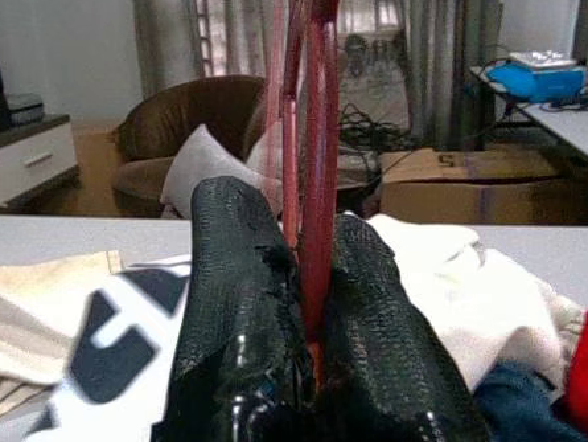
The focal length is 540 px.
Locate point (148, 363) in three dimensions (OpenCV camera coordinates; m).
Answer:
(-0.076, 0.074, 0.282)

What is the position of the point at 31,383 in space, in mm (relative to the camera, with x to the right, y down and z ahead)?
(-214, 132, 434)

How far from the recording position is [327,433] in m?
0.062

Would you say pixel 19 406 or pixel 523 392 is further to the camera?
pixel 19 406

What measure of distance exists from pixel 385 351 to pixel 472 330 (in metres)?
0.208

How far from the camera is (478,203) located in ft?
4.498

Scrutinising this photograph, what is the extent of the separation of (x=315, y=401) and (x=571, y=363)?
0.823 feet

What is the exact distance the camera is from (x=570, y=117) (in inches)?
48.48

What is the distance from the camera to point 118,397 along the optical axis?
0.273 metres

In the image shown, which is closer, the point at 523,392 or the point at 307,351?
the point at 307,351

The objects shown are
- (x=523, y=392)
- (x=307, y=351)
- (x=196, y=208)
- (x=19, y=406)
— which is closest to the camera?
(x=307, y=351)

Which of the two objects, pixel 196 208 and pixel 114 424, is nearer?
pixel 196 208

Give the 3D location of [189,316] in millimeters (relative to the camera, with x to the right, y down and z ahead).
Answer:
(-13, 12, 66)

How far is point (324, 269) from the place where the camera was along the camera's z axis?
0.237 feet

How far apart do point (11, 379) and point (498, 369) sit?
369 millimetres

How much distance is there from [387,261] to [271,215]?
0.072ft

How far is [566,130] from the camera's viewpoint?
1.123 metres

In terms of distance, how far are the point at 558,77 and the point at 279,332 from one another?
1.495 metres

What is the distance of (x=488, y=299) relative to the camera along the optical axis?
271mm

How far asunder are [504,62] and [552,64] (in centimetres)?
19.3

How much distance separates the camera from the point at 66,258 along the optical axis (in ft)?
2.038

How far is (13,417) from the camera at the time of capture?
419mm

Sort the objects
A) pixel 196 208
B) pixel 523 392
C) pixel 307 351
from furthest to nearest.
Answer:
pixel 523 392, pixel 196 208, pixel 307 351
